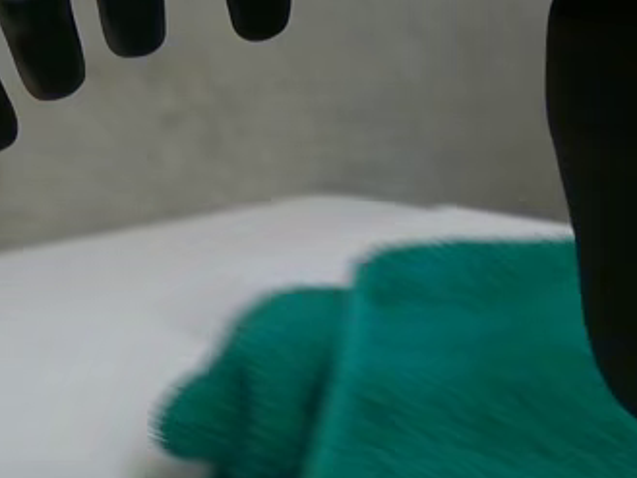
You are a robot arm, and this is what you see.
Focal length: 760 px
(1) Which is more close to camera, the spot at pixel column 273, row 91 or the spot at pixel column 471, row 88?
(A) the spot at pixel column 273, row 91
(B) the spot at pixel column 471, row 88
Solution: A
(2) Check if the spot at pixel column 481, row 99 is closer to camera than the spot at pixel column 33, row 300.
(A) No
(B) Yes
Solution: A
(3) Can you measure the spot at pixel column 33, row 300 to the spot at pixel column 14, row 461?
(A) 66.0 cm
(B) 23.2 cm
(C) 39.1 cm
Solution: B
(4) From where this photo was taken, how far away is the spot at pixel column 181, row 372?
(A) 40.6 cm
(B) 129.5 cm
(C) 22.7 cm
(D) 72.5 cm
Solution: A
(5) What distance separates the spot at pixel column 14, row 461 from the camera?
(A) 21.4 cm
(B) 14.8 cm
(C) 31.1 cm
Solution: C
